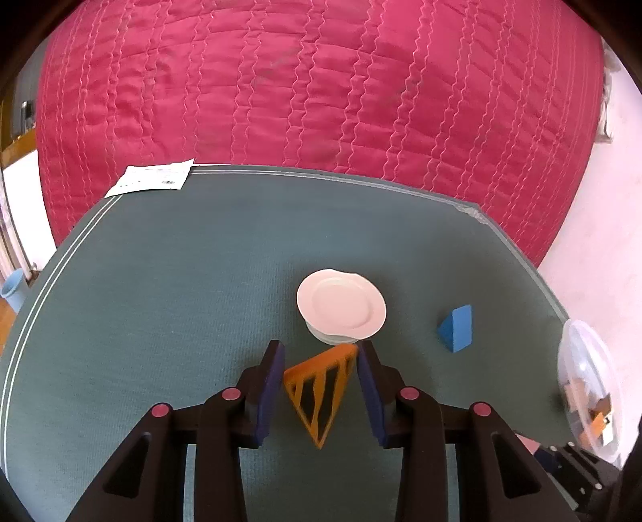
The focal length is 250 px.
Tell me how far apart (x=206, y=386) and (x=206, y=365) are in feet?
0.048

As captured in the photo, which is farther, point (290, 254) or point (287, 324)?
point (290, 254)

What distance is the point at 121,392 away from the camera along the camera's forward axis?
0.358 ft

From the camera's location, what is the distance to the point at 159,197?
284mm

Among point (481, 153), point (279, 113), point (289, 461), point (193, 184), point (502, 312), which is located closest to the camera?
point (289, 461)

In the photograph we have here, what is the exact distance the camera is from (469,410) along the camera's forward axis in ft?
0.219

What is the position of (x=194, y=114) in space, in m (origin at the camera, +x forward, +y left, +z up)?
(0.330, 0.232, 0.306)

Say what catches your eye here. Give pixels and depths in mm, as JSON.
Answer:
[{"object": "striped orange wedge", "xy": [321, 392], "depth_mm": 105}]

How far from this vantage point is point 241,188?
32.6cm

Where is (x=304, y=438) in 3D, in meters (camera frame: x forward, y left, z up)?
(0.122, 0.010, -0.091)

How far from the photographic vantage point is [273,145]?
1.307 feet

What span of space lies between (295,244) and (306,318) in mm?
115

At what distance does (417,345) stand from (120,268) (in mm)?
281

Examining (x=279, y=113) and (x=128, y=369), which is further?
(x=279, y=113)

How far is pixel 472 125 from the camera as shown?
1.248ft

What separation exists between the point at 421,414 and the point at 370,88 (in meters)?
0.484

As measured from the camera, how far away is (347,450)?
4.73 inches

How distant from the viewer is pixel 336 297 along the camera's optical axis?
17.9 centimetres
